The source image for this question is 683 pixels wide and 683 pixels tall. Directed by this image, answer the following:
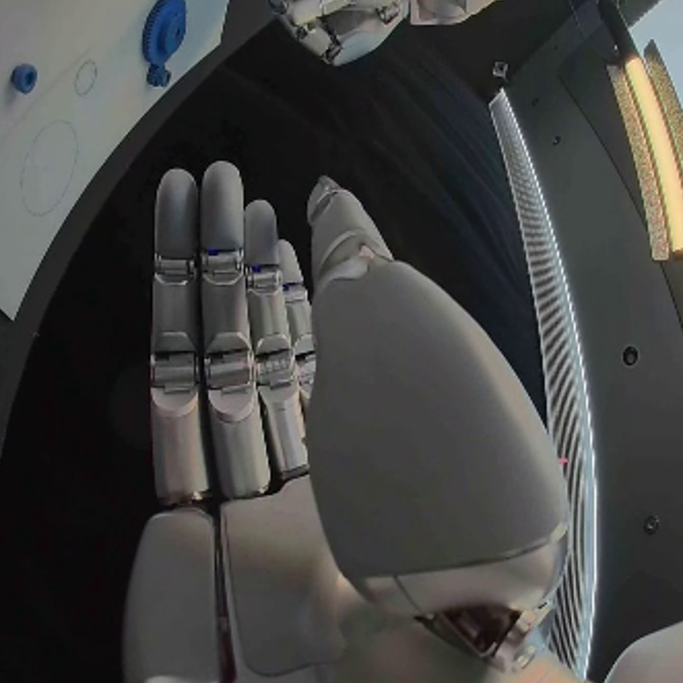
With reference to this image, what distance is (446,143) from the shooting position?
4.424ft

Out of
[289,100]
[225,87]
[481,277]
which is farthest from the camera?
[481,277]

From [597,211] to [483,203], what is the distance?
2.419 ft

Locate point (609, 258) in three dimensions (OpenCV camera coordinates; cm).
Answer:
(142.1, -31.4, 101.4)

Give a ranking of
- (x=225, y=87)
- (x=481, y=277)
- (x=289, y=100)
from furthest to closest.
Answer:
(x=481, y=277)
(x=289, y=100)
(x=225, y=87)

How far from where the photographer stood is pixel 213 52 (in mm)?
300

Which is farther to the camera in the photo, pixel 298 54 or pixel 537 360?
pixel 537 360

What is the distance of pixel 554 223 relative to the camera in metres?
1.404

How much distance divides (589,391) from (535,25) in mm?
3129

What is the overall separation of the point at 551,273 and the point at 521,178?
88.8cm

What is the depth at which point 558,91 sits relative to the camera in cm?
156.7

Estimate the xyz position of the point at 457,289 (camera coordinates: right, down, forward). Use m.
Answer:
(0.420, -0.146, 0.946)

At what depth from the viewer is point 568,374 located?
109.8 centimetres

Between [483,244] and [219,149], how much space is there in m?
1.172

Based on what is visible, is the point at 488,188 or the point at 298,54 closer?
the point at 298,54

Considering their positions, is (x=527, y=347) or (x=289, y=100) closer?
(x=289, y=100)

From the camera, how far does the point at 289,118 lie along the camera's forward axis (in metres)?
0.742

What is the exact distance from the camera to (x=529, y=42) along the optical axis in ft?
6.215

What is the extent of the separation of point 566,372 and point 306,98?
1.530 metres

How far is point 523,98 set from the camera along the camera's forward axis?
205.1 centimetres

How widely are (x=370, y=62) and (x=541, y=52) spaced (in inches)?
99.37

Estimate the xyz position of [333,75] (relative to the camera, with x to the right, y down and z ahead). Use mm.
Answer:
(-50, -896, 955)

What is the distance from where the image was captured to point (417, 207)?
965 mm
